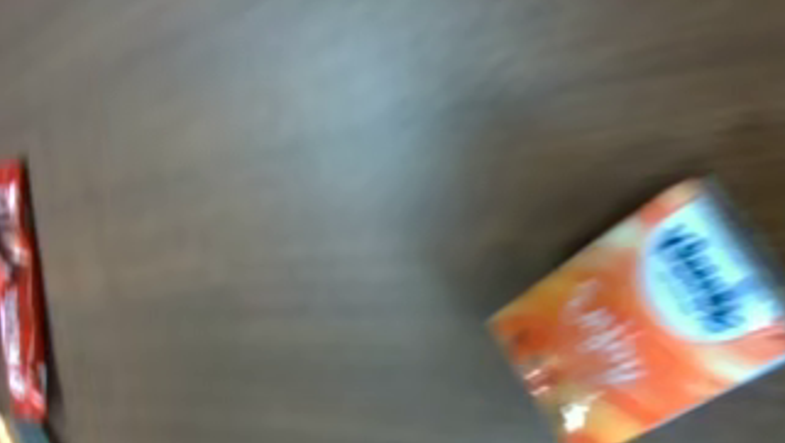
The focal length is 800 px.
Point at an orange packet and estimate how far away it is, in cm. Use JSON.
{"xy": [663, 319], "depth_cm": 21.0}
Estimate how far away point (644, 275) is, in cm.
21.1
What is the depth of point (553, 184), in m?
0.25
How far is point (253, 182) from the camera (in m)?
0.34
